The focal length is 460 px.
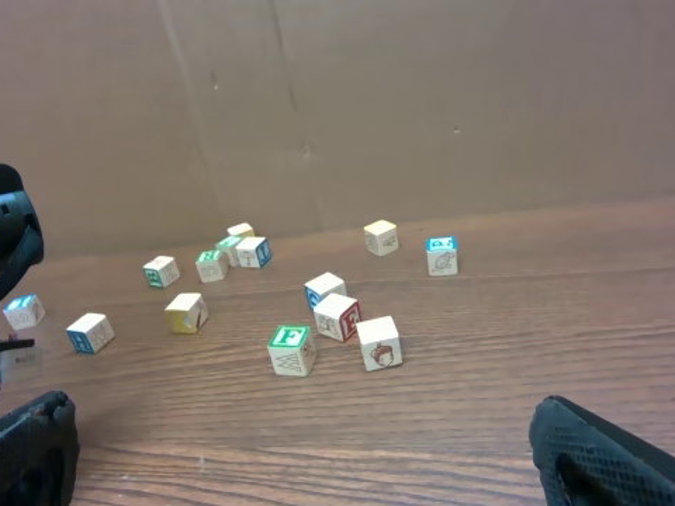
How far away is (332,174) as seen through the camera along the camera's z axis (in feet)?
2.036

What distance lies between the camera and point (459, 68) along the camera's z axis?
1.760ft

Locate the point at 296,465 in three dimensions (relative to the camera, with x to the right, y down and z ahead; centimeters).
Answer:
(-2.8, 14.4, 30.6)

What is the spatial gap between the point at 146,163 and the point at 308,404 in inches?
18.67

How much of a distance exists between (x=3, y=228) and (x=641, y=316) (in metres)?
0.464

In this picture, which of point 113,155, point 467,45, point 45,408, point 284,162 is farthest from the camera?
point 113,155

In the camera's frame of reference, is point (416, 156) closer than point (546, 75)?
No

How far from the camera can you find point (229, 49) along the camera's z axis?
564 mm

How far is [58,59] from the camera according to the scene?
2.006ft

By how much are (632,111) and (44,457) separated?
62.7 cm

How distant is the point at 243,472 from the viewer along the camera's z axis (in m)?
0.308

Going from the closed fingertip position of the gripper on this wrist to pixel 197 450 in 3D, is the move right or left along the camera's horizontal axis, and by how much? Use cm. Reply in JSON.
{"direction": "left", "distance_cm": 9.9}

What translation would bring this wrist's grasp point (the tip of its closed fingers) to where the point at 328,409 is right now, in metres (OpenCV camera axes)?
(-0.002, 0.085, 0.252)

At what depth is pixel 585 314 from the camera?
39.5 centimetres

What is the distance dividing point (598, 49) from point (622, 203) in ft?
0.595

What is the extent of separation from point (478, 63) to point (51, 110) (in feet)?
1.969

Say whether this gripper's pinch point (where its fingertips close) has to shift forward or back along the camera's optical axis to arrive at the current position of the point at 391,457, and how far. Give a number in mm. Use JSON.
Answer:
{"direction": "forward", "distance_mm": 206}

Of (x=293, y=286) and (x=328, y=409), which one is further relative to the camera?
(x=293, y=286)

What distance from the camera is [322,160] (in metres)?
0.613

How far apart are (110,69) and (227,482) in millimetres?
556

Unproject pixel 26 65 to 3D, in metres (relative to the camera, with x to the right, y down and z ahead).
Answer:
(-0.447, -0.269, 0.625)

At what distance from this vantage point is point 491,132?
565mm

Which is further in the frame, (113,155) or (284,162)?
(113,155)

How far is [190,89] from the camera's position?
59.6 centimetres

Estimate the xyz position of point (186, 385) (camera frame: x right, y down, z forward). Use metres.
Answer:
(-0.135, 0.119, 0.401)

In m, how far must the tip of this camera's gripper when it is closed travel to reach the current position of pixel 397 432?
0.244

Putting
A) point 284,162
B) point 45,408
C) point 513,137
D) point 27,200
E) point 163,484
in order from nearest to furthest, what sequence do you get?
point 45,408 < point 27,200 < point 163,484 < point 513,137 < point 284,162
